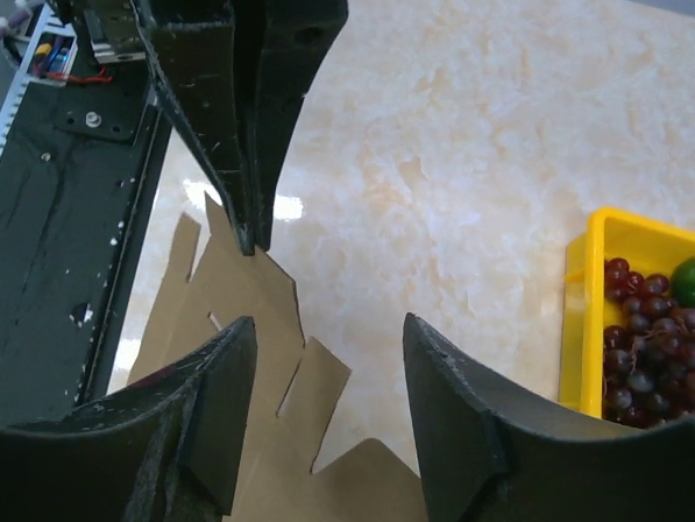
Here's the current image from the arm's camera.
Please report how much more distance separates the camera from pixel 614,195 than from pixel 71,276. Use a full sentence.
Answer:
Measured from the camera, pixel 614,195 sits behind pixel 71,276 by 14.0 centimeters.
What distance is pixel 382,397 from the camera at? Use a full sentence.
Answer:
The distance from the camera to pixel 382,397 comes out to 40.0 centimeters.
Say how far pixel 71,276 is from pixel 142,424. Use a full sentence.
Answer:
The segment joining pixel 71,276 and pixel 142,424 has a length of 37.0 centimeters.
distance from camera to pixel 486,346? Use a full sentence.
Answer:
The image puts pixel 486,346 at a depth of 43.3 centimeters.
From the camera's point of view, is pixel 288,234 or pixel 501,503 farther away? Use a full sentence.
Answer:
Checking pixel 501,503 against pixel 288,234, the farther from the camera turns out to be pixel 288,234.
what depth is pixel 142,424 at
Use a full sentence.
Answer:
From the viewpoint of this photo, pixel 142,424 is 6.8 centimeters away.
